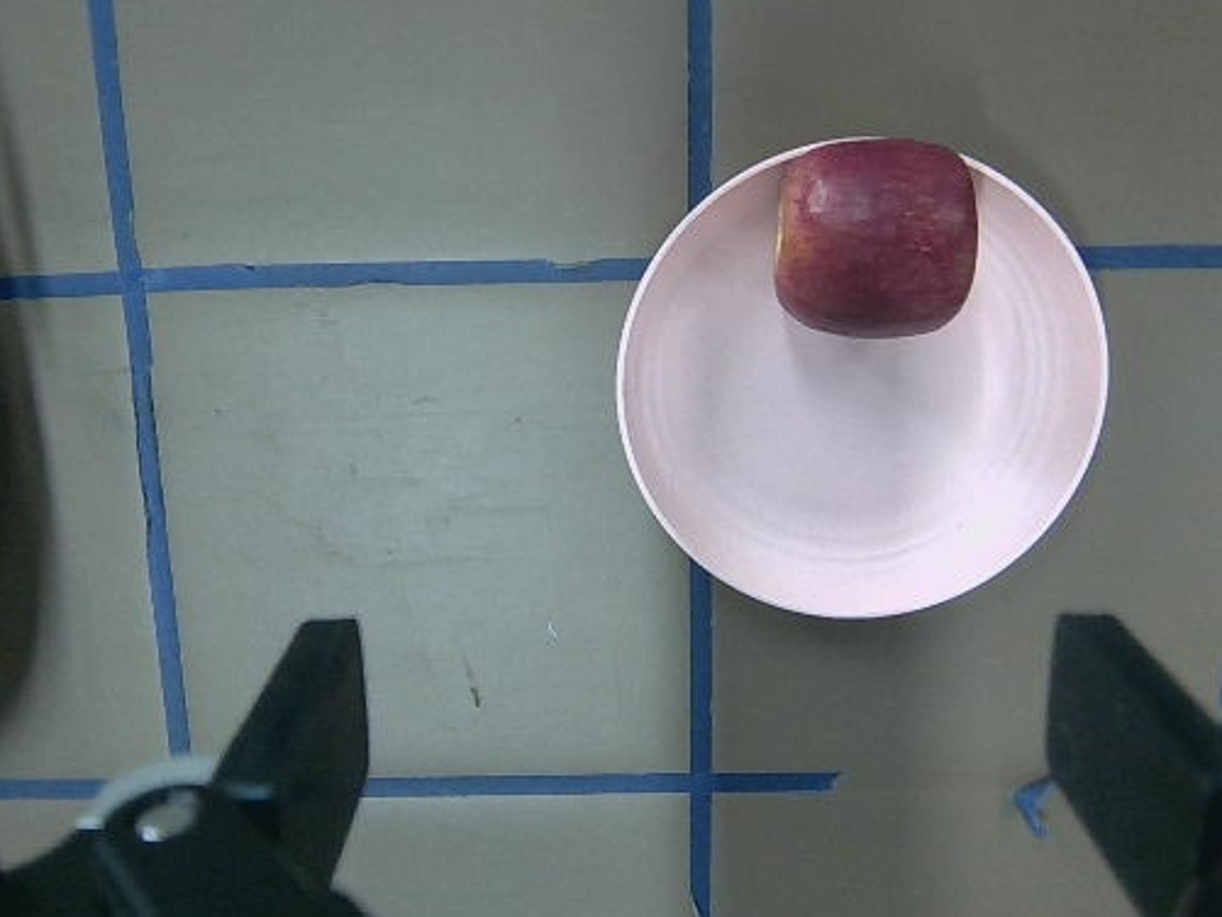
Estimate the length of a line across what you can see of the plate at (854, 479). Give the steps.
Real size ≈ 19.9 cm
Edge pixels: (617, 361), (1103, 406)
Apparent size = √((1103 - 617)² + (406 - 361)²) = 488 px
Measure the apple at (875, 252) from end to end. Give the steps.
Real size ≈ 7.1 cm
Edge pixels: (875, 140), (875, 337)
Apparent size = 337 - 140 = 197 px
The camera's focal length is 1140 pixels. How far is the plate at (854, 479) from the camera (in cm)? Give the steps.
Depth = focal length × real size / apparent size = 1140 × 19.9 / 488 = 46.5 cm
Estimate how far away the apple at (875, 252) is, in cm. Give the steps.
Depth = focal length × real size / apparent size = 1140 × 7.1 / 197 = 41.1 cm
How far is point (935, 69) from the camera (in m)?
0.462
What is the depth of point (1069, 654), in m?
0.138
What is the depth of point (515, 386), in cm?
49.0
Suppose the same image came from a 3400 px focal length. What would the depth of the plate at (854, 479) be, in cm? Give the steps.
Depth = focal length × real size / apparent size = 3400 × 19.9 / 488 = 138.6 cm
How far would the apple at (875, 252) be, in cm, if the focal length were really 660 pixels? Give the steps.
Depth = focal length × real size / apparent size = 660 × 7.1 / 197 = 23.8 cm
